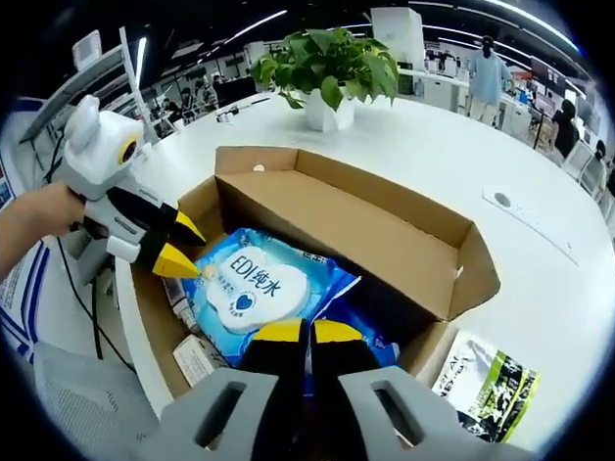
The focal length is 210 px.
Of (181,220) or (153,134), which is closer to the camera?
(181,220)

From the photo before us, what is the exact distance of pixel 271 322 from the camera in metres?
0.130

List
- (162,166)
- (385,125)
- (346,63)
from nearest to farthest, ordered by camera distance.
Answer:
(346,63), (385,125), (162,166)

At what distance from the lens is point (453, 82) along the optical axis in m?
1.665

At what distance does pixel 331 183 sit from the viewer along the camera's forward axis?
1.017ft

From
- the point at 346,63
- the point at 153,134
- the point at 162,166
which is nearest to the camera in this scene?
the point at 346,63

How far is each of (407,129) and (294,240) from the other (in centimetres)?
50.9

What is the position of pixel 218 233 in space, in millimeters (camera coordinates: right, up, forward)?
(-133, -5, 292)

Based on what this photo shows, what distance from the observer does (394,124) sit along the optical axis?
51.0 cm

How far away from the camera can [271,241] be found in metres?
0.184

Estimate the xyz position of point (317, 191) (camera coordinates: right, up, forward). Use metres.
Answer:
(0.014, 0.052, 0.270)

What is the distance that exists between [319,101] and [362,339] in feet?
1.681

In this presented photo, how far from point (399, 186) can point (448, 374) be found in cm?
22.6

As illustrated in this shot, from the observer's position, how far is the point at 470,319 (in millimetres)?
155

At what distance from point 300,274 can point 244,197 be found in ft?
0.363

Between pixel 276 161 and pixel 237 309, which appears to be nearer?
pixel 237 309

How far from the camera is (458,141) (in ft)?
1.361

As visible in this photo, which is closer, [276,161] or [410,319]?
[410,319]

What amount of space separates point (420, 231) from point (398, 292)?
14.3 centimetres

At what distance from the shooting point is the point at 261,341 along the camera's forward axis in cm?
8.2

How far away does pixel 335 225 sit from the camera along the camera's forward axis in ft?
0.594

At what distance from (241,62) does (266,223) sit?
679.3 centimetres

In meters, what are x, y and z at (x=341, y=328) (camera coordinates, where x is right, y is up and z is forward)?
(0.017, -0.048, 0.093)
